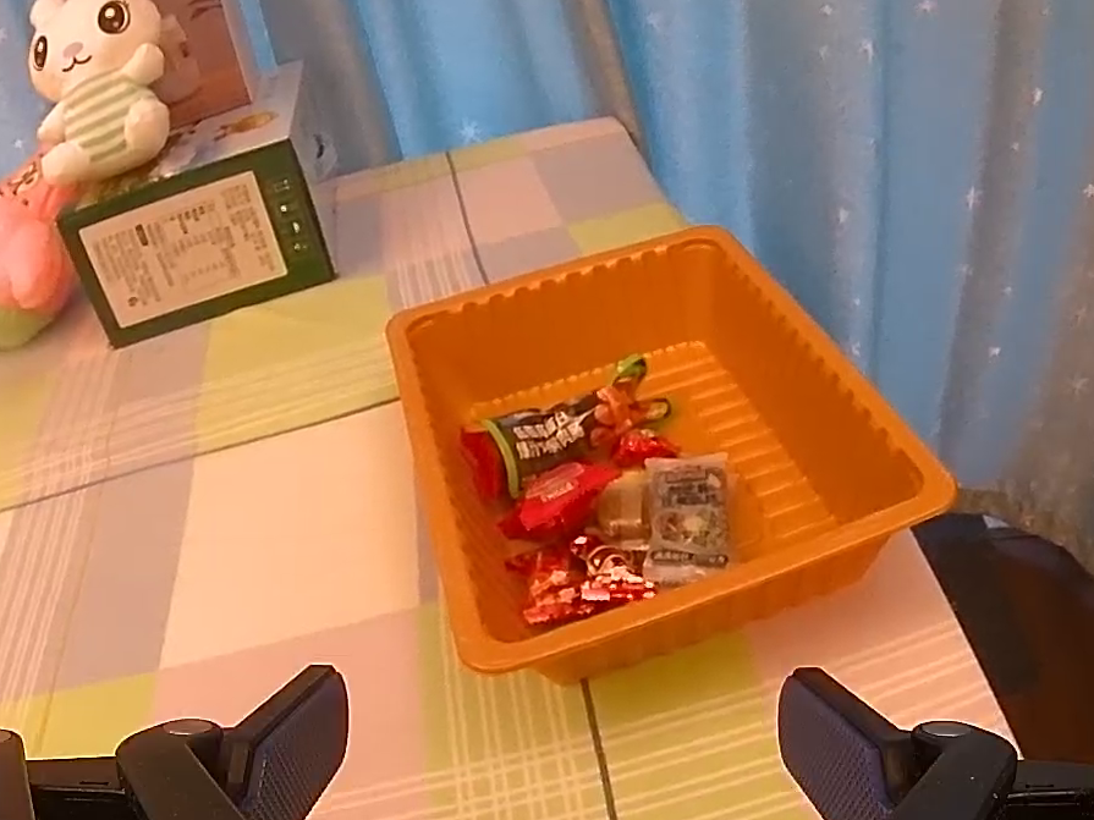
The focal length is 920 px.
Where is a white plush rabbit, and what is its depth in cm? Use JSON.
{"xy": [93, 91], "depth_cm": 61.4}
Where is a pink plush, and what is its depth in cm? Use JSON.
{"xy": [5, 268], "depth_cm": 68.9}
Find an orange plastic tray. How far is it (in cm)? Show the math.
Pixel: (824, 366)
Edge pixels: (424, 516), (869, 383)
Span in the image = sqrt((869 - 424)^2 + (516 - 383)^2) = 464 px
Physical span: about 22.0 cm
Depth = focal length * physical span / span in the image = 920 * 22.0 / 464 = 43.6 cm
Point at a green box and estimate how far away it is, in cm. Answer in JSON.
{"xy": [201, 243], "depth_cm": 67.3}
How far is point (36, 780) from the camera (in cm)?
8.1
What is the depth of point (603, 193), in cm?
76.0
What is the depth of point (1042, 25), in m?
0.81
